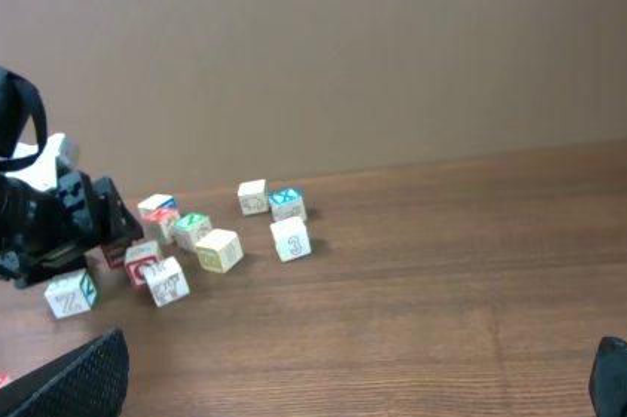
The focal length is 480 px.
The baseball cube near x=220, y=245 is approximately 42 mm in width.
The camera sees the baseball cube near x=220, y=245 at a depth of 462 mm.
